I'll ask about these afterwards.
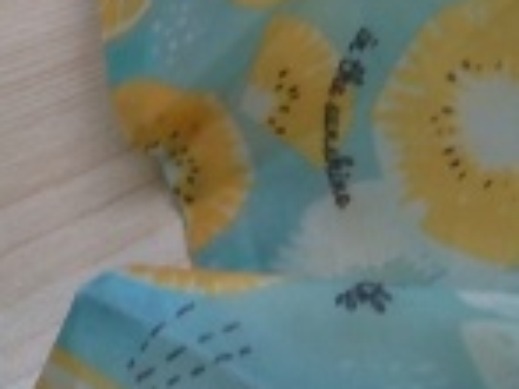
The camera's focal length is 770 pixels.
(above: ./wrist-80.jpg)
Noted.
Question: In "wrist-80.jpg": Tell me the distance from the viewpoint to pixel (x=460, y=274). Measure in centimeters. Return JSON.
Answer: {"value_cm": 14.3}

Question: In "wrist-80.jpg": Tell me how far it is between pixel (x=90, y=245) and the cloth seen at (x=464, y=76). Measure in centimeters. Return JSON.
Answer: {"value_cm": 8.1}

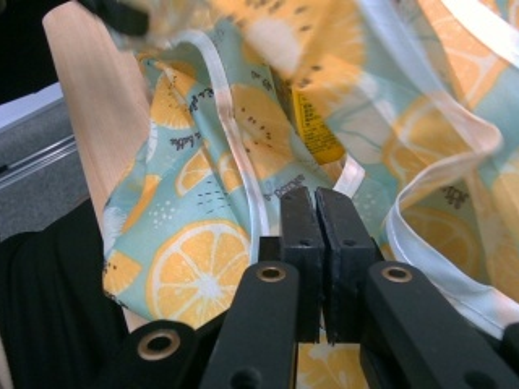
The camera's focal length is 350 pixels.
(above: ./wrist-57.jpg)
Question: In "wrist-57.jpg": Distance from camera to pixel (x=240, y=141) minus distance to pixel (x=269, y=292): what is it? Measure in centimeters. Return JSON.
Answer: {"value_cm": 9.9}

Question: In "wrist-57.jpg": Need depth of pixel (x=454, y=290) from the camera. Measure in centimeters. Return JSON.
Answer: {"value_cm": 8.5}

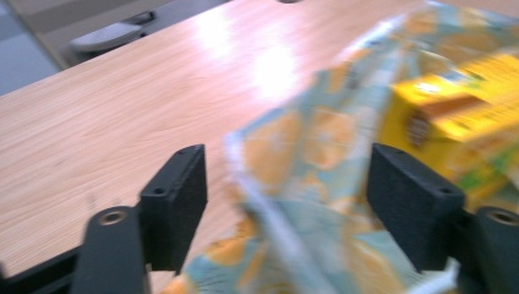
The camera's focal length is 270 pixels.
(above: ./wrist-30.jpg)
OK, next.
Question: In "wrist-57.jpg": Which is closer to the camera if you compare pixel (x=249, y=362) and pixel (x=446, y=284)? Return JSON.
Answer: {"value": "pixel (x=249, y=362)"}

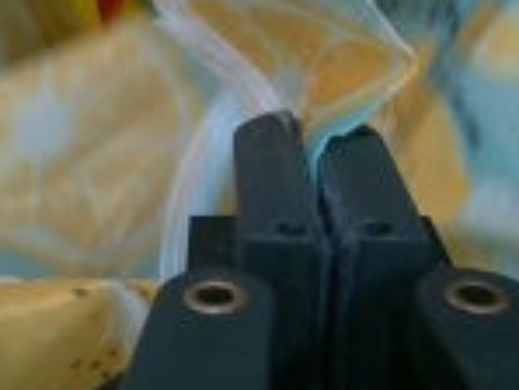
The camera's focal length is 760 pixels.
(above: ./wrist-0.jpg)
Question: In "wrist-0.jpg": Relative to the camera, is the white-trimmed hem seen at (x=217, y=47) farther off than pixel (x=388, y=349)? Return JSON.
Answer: {"value": true}

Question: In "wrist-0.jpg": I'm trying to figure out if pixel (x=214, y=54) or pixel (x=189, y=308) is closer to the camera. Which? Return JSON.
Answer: {"value": "pixel (x=189, y=308)"}

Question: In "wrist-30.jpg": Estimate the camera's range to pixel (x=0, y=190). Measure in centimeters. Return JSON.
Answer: {"value_cm": 26.4}

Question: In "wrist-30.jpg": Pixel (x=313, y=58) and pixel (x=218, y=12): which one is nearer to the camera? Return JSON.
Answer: {"value": "pixel (x=313, y=58)"}

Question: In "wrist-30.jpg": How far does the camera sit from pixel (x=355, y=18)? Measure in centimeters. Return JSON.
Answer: {"value_cm": 39.2}

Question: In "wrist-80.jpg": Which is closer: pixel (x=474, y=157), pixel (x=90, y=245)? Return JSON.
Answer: {"value": "pixel (x=474, y=157)"}

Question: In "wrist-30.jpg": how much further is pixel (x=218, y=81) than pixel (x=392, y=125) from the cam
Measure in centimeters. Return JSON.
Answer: {"value_cm": 19.9}

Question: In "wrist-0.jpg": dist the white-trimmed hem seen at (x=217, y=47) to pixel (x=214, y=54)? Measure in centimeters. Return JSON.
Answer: {"value_cm": 0.2}

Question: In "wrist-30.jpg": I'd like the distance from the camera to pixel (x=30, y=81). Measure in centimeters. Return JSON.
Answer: {"value_cm": 110.7}

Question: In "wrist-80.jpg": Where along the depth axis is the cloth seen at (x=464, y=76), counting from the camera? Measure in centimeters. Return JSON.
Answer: {"value_cm": 14.0}

